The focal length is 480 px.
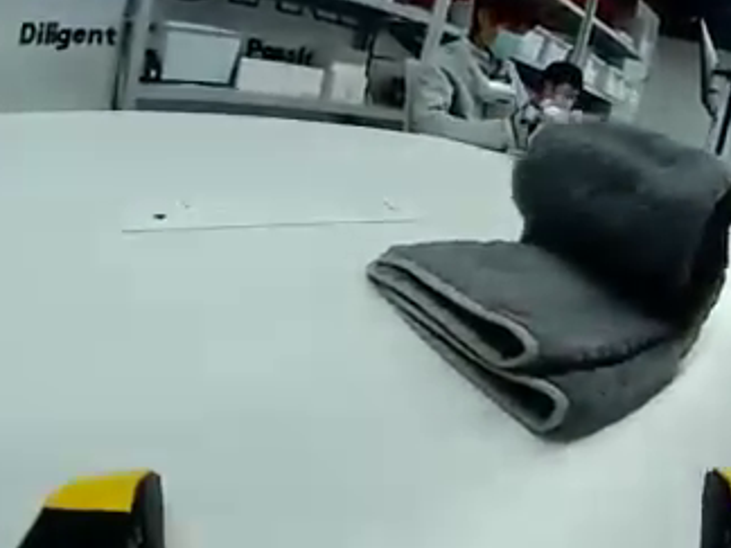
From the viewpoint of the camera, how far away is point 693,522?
14.1cm

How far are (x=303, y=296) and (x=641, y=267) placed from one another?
0.210 m

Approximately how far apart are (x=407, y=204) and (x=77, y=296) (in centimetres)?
35.4

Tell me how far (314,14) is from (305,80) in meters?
0.584

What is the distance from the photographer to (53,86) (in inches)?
72.63

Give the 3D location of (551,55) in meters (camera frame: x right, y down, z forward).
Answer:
(1.318, -1.612, 3.038)

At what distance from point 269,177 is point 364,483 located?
40.1 centimetres

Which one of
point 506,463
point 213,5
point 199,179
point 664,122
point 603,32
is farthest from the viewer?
point 664,122

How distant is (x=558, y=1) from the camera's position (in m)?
2.721

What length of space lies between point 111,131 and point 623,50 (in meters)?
4.394

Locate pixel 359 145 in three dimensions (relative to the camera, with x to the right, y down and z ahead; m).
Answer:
(-0.013, -0.224, 0.815)

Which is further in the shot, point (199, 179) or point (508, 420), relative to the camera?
point (199, 179)

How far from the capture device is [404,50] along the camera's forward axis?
2.959 metres

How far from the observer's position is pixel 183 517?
4.92 inches

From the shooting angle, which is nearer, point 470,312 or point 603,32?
point 470,312

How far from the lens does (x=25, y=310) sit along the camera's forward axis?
7.71 inches

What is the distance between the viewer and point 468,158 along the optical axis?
92.7 cm

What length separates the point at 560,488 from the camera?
16.1 cm

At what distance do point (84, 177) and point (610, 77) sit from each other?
4.238m

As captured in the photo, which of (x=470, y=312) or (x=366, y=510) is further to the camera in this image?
(x=470, y=312)

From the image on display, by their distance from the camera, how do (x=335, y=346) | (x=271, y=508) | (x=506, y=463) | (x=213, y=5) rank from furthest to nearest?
(x=213, y=5), (x=335, y=346), (x=506, y=463), (x=271, y=508)

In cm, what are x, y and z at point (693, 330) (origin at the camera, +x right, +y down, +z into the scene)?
(21.4, 3.8, 25.9)

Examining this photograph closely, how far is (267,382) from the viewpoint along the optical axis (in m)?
0.195
